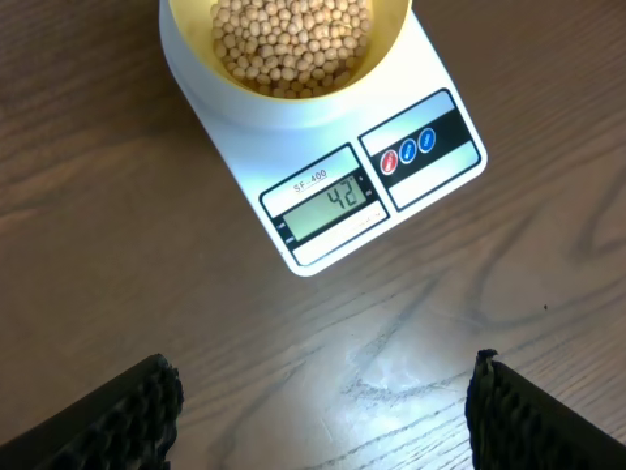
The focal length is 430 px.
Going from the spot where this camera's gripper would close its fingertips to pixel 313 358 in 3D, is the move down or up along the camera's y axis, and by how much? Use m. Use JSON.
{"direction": "down", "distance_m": 0.050}

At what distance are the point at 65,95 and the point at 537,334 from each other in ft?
1.185

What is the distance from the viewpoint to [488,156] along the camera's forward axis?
29.3cm

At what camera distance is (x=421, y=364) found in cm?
29.2

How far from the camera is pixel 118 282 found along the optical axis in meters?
0.283

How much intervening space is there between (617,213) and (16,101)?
16.55 inches

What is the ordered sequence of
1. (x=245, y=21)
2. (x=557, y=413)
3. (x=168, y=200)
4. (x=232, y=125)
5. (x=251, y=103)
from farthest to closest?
(x=168, y=200) → (x=232, y=125) → (x=245, y=21) → (x=251, y=103) → (x=557, y=413)

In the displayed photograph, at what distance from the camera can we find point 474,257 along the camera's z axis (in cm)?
29.3

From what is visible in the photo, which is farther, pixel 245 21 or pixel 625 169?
pixel 625 169

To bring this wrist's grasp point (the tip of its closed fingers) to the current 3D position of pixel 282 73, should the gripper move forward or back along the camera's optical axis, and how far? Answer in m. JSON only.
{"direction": "forward", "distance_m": 0.138}

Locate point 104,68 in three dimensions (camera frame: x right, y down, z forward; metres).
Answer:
(-0.137, -0.109, 0.282)

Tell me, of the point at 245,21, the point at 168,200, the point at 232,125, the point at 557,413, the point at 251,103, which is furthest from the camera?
the point at 168,200

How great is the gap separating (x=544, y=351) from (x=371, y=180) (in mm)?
177

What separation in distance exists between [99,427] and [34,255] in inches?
10.18

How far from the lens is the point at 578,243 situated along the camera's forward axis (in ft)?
0.973

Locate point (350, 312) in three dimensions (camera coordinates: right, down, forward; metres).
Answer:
(0.026, 0.053, 0.290)

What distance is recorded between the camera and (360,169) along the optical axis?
269mm

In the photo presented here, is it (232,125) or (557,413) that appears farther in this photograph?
(232,125)

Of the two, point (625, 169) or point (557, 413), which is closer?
point (557, 413)

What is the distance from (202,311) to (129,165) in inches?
4.25

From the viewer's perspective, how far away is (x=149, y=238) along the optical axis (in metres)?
0.284

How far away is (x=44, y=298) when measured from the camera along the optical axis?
281 millimetres

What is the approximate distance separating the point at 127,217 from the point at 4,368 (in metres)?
0.126

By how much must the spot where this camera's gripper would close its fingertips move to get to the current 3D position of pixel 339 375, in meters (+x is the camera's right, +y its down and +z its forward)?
(0.016, 0.062, 0.195)

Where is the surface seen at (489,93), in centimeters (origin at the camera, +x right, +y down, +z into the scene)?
(12.4, -9.9, 29.2)

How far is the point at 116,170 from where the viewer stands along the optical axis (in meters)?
0.283

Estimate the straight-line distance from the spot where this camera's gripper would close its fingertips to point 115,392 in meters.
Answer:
0.043
